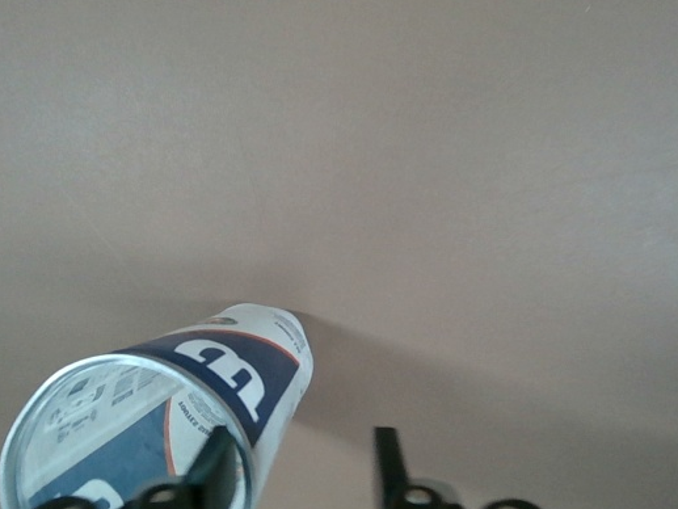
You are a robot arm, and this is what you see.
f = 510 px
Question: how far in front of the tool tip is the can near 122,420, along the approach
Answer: 4.5 centimetres forward.

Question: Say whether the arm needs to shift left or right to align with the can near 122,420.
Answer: For the can near 122,420, it's left.

